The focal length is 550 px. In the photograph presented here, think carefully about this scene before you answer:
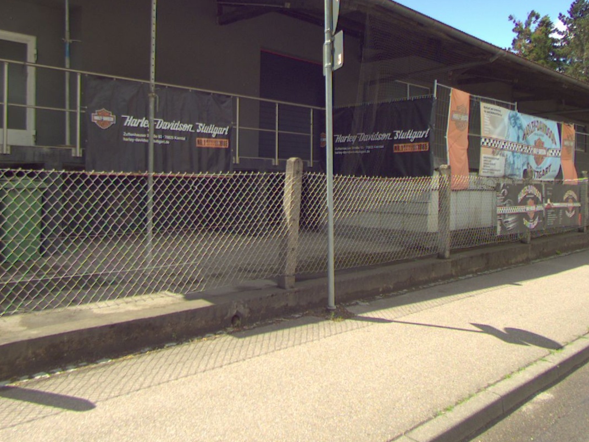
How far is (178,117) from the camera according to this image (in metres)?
8.60

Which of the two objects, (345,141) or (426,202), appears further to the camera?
(345,141)

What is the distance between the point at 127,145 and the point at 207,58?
381 centimetres

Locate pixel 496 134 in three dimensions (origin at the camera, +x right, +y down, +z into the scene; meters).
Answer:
(3.99, -1.66, 11.14)

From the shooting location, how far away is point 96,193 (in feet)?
31.3

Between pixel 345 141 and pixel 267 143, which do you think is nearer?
pixel 345 141

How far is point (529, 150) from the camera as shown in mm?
12360

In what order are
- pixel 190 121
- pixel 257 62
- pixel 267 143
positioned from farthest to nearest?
pixel 267 143 → pixel 257 62 → pixel 190 121

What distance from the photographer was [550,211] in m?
10.4

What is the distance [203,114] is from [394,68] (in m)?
8.67

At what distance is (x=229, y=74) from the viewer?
11455mm

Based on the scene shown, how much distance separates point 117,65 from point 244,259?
4.55 metres

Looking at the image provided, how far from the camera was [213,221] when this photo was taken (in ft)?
36.5

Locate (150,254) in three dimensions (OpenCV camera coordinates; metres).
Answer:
(-2.08, 0.46, 7.73)

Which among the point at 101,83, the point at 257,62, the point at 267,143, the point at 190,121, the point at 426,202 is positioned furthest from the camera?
the point at 267,143

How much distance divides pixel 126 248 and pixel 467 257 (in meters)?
5.06

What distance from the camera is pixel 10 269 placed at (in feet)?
20.6

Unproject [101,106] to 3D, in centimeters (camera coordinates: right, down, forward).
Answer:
(-280, -160, 761)

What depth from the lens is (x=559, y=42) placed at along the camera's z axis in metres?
78.0

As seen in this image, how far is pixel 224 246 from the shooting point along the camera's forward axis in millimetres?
8743

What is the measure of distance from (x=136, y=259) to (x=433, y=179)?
5.19m

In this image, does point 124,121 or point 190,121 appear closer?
point 124,121

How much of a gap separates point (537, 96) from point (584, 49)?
5281cm
